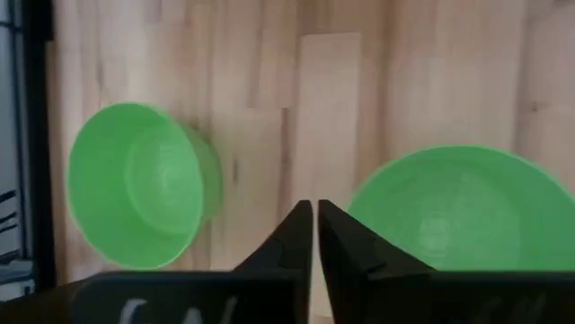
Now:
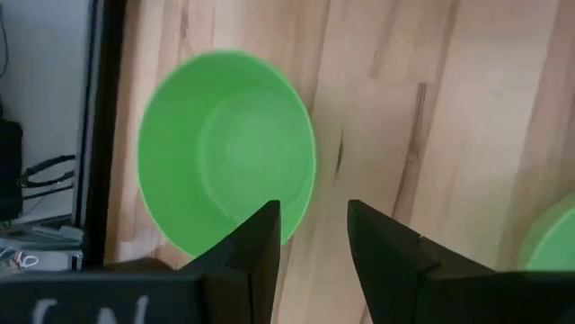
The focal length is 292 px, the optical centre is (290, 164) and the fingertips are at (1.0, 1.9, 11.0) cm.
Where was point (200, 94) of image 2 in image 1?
[118, 134]
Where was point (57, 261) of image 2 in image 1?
[8, 294]
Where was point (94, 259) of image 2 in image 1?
[47, 285]
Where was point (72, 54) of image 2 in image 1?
out of view
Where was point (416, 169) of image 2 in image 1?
[289, 173]
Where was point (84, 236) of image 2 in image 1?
[33, 266]
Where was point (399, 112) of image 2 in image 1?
[272, 131]
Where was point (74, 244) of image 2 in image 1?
[24, 275]
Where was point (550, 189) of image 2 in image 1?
[374, 170]
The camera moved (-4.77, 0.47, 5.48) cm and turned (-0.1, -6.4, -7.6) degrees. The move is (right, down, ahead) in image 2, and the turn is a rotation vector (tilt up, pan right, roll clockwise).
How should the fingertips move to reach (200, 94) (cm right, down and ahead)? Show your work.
In image 1: (118, 134)
Lens distortion: small
With the camera's turn undone = (118, 134) rotated by (0.1, 6.4, 7.6) degrees = (164, 116)
Shift in x = 164 - 200 = -36 px
Pixels from centre = 164 - 290 = -126 px
Depth = (focal length * move right - pixels from centre * move ahead) / shift = (292 * (-4.77) - (-126) * 5.48) / (-36) = (-1392.84 - (-690.48)) / (-36) = -702.36 / (-36) = 19.5 cm
Right of the camera = (x - centre x) * depth / focal length = (200 - 290) * 19.5 / 292 = -6.0 cm
Down from the camera = (y - centre y) * depth / focal length = (94 - 164) * 19.5 / 292 = -4.7 cm
Offset = (right, down, depth) - fingertips = (-6.0, -4.7, 19.5) - (1.0, 1.9, 11.0) = (-7.0, -6.6, 8.5) cm
Would closing now pinch that exact spot? no
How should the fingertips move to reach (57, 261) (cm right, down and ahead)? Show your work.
In image 1: (8, 294)
Lens distortion: small
With the camera's turn undone = (8, 294) rotated by (0.1, 6.4, 7.6) degrees = (53, 248)
Shift in y = 248 - 261 = -13 px
Pixels from centre = 248 - 164 = 84 px
Depth = (focal length * move down - pixels from centre * move ahead) / shift = (292 * 0.47 - 84 * 5.48) / (-13) = (137.24 - 460.32) / (-13) = -323.08 / (-13) = 24.9 cm
Right of the camera ≈ -20.2 cm
Down from the camera ≈ 8.3 cm
Offset = (right, down, depth) - fingertips = (-20.2, 8.3, 24.9) - (1.0, 1.9, 11.0) = (-21.2, 6.4, 13.9) cm
Would closing now pinch that exact spot? no
